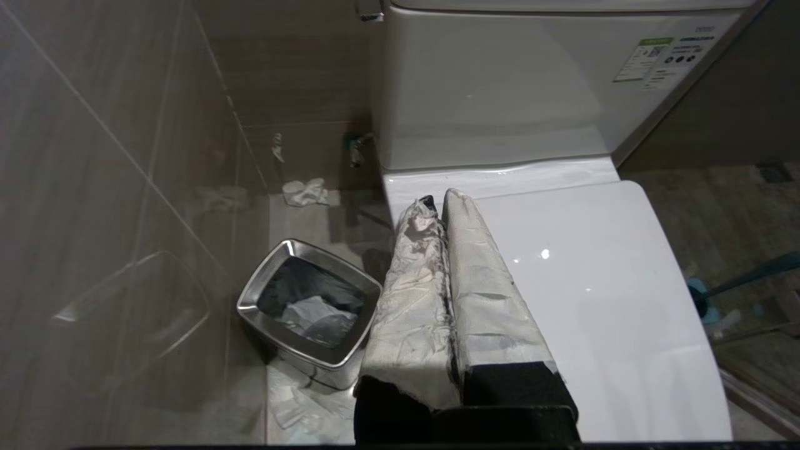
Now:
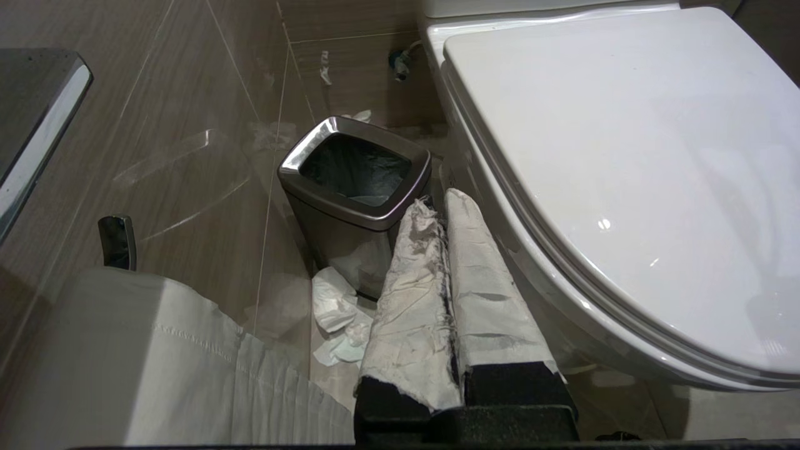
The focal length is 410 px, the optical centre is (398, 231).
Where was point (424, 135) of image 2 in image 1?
[376, 200]
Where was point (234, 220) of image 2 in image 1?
[199, 397]
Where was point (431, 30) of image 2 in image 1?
[386, 179]
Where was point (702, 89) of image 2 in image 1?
[614, 288]
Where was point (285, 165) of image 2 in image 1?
[243, 299]
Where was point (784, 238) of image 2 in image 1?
out of view
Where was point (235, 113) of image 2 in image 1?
[195, 286]
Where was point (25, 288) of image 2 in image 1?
out of view
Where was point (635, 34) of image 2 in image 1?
[567, 215]
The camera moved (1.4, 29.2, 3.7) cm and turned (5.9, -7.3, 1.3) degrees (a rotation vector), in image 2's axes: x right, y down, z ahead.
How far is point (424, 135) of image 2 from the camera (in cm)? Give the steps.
In image 1: (376, 200)
Lens distortion: small
Without the rotation = (376, 200) rotated by (-5.9, 7.3, -1.3) degrees = (428, 242)
Disparity in y = 242 - 135 = 107 px
Pixels from centre = 242 - 231 = 11 px
Depth = (focal length · move down - pixels from centre · move ahead) / disparity = (410 · 29.2 - 11 · 3.7) / 107 = (11972 - 40.7) / 107 = 11931.3 / 107 = 111.5 cm
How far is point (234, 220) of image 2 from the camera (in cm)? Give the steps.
In image 1: (199, 397)
Lens distortion: small
Without the rotation = (199, 397) rotated by (-5.9, 7.3, -1.3) degrees = (257, 442)
Disparity in y = 442 - 220 = 222 px
Pixels from centre = 442 - 231 = 211 px
Depth = (focal length · move down - pixels from centre · move ahead) / disparity = (410 · 29.2 - 211 · 3.7) / 222 = (11972 - 780.7) / 222 = 11191.3 / 222 = 50.4 cm
